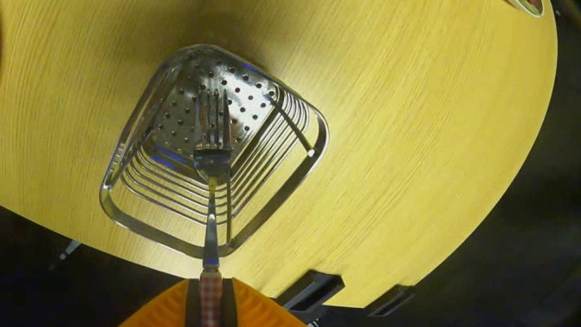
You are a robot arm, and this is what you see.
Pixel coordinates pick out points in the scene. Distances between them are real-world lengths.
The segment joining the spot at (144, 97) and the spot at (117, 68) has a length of 3.5 centimetres.
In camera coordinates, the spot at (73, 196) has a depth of 21.2 centimetres.
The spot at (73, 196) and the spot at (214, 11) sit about 22.9 centimetres from each other.
